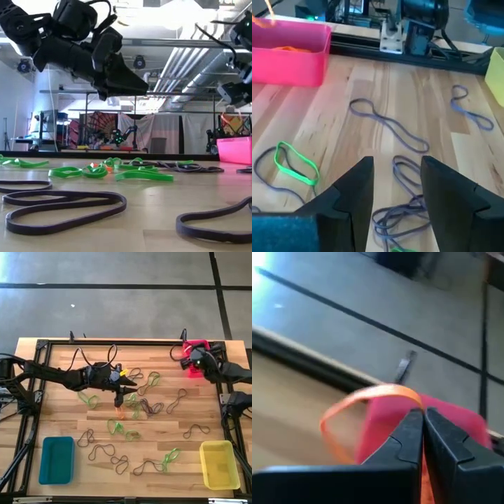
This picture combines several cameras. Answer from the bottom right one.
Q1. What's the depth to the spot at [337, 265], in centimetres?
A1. Approximately 225 cm.

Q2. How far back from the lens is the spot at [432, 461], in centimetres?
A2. I'd estimate 8 cm.

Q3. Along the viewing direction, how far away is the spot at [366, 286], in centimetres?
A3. Close to 215 cm.

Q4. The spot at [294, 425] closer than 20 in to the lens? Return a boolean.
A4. true

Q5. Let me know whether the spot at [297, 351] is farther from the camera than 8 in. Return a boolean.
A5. true

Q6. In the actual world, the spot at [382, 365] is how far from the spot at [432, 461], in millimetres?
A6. Around 1470 mm.

